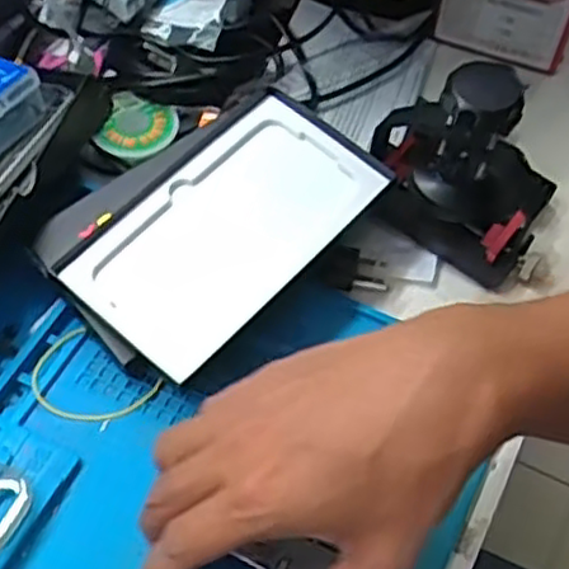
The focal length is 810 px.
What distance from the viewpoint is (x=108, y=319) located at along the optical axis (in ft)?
1.398

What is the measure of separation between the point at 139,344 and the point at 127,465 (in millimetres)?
62

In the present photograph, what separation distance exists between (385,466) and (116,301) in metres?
0.194

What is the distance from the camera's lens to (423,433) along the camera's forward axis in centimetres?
29.1

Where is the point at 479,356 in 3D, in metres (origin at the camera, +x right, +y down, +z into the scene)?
(0.074, 0.028, 0.304)

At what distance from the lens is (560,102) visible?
1.903 feet

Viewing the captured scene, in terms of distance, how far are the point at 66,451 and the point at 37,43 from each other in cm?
31.7

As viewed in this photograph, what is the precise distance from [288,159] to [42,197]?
0.145 meters

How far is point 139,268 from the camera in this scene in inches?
17.25

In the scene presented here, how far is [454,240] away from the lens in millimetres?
479

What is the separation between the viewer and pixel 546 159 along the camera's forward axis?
54.1 cm

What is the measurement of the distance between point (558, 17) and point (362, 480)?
39.8 centimetres

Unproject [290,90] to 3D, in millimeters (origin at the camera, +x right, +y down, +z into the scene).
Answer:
(4, -131, 578)

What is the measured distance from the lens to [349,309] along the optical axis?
0.464 metres

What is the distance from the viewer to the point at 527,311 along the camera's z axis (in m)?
0.333

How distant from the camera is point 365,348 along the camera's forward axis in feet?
1.058

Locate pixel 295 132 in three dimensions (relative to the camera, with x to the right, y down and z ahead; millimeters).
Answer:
(7, -87, 490)

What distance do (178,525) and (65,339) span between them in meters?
0.164
